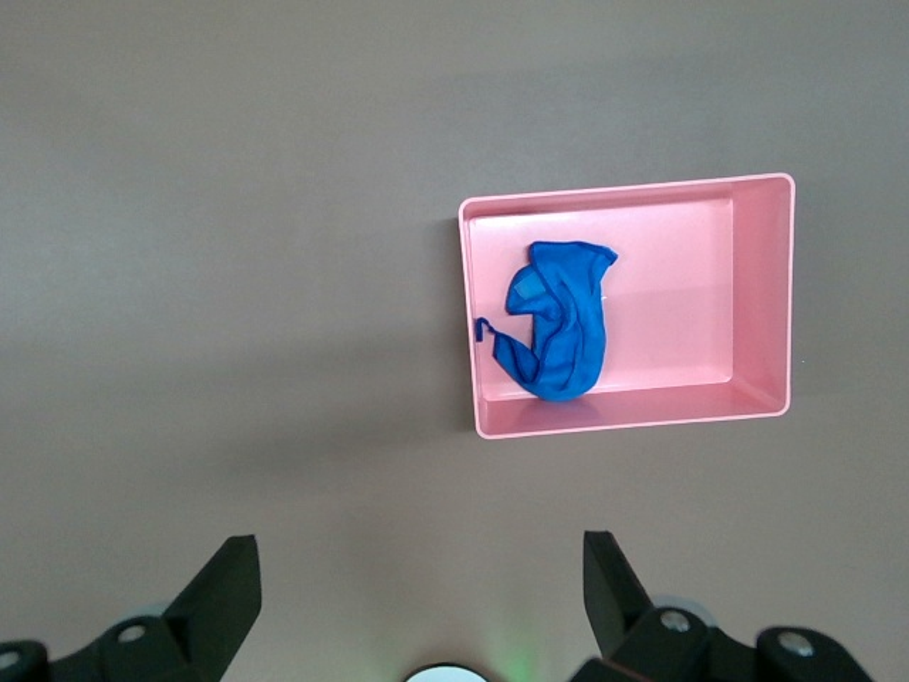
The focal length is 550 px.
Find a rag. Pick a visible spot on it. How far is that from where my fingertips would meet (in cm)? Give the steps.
Where the fingertips would meet: pixel (421, 543), depth ~ 16.4 cm
Rag: pixel (561, 336), depth ~ 60.8 cm
Ahead = object depth - fingertip depth = 60.8 - 16.4 = 44.4 cm
Right of the fingertips ~ 12.5 cm
Down from the fingertips ~ -6.8 cm
Distance = sqrt(ahead**2 + right**2 + down**2) = sqrt(44.4**2 + 12.5**2 + (-6.8)**2) = 46.6 cm
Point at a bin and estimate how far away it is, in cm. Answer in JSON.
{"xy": [760, 299], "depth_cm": 58.1}
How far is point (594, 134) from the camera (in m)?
0.599
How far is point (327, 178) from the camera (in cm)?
61.1
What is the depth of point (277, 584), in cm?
70.5
